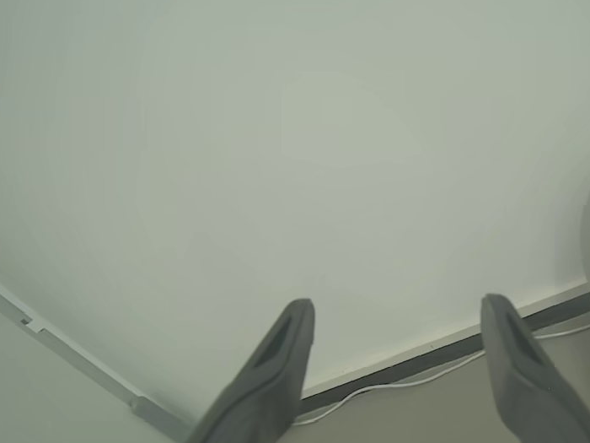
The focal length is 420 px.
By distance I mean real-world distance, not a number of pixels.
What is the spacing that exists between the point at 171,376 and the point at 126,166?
495 millimetres

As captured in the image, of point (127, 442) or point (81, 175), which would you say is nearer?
point (81, 175)

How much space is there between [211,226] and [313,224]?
0.17m

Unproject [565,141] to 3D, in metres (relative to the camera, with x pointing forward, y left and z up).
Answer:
(0.524, -0.368, 0.116)

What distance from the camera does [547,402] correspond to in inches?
2.60

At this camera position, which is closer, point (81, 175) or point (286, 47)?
point (286, 47)

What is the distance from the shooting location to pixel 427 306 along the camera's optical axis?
0.72 m

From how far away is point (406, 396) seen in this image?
76.9 centimetres

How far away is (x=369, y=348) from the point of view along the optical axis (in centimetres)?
80.6

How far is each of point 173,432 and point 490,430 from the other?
28.44 inches

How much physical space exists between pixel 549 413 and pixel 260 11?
22.34 inches

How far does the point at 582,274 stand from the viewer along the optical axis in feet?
2.02

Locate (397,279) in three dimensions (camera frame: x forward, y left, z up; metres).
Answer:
(0.705, -0.175, -0.100)

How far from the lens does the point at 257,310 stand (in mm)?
809

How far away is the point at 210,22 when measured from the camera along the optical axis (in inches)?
22.47

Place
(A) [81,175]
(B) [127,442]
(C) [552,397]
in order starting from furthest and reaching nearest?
(B) [127,442]
(A) [81,175]
(C) [552,397]

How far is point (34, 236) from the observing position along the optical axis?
82.2 cm

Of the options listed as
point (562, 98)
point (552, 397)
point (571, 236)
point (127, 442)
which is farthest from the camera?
point (127, 442)

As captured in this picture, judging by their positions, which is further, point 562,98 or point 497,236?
point 497,236

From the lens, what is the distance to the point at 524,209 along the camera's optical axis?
1.923 ft

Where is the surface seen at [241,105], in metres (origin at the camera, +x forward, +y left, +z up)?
(0.615, 0.068, 0.154)

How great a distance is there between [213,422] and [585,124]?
24.15 inches

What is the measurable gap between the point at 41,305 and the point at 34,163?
0.32 meters
